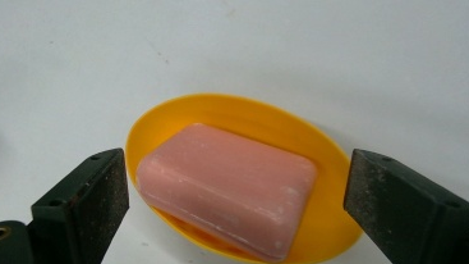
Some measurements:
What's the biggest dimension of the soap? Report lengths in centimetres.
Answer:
7.5 centimetres
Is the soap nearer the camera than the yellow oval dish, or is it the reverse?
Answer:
the soap
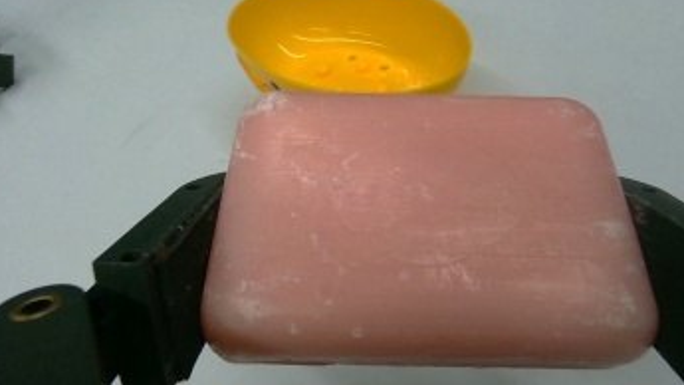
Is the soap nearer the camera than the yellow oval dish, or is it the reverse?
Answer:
the soap
